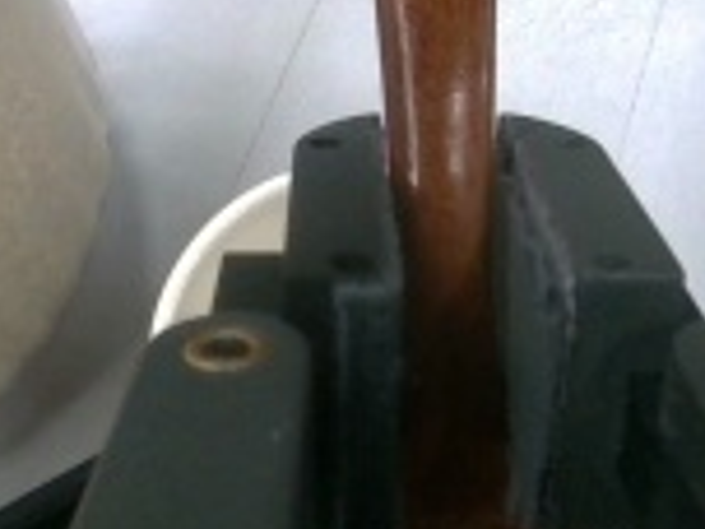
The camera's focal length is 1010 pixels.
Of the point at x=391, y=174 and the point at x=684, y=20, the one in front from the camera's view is the point at x=391, y=174.
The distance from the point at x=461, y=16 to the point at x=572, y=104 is 17cm.
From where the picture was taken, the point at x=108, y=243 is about 26cm away.
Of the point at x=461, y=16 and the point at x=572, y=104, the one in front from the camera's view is the point at x=461, y=16.
